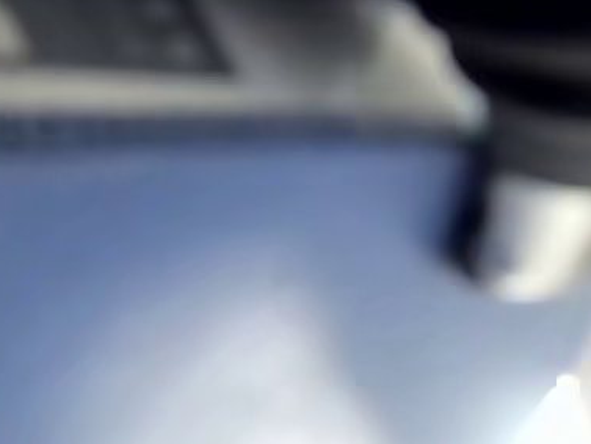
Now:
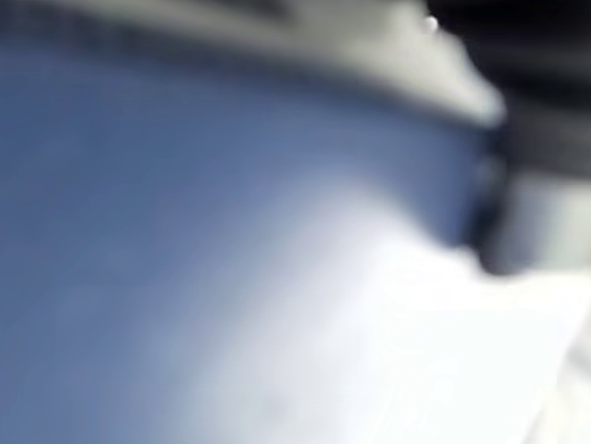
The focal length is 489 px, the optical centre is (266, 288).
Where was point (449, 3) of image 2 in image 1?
on the gripper
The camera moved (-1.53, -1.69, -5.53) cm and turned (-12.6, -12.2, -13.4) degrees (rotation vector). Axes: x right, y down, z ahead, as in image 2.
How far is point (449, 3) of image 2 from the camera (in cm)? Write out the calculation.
Match in image 1: it moves with the camera, so can't triangulate
Estimated depth ≈ 6.9 cm
